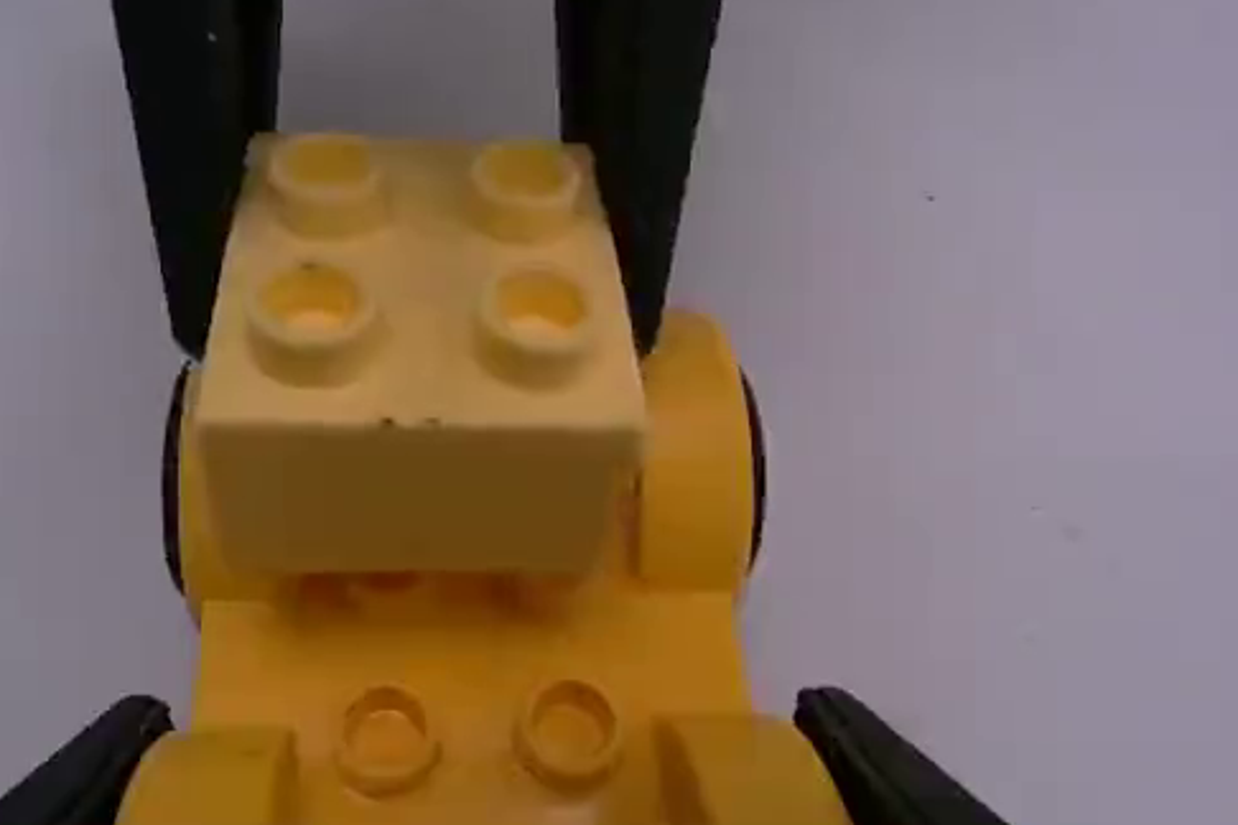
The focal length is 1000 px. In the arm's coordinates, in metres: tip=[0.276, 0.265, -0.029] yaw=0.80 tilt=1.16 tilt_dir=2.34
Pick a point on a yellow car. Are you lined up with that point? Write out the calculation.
Yellow car: at (475, 650)
Spot straight below the gripper: (497, 752)
Offset right in the image ≈ -0.002 m
Offset up in the image ≈ 0.005 m
Image right, in the arm's axes = (cos(yaw), sin(yaw)) = (cos(0.80), sin(0.80)) = (0.697, 0.717)
Image up, in the arm's axes = (-sin(yaw), cos(yaw)) = (-0.717, 0.697)
Move = offset right × image right + offset up × image up = -0.002 × (0.697, 0.717) + 0.005 × (-0.717, 0.697) = (-0.005, 0.002) m
New position = tip + move = (0.276, 0.265) + (-0.005, 0.002) = (0.271, 0.267) m
Distance to move = √((-0.005)² + 0.002²) = 0.005 m
Lined up (within 0.02 m)? 0.005 < 0.02, so yes
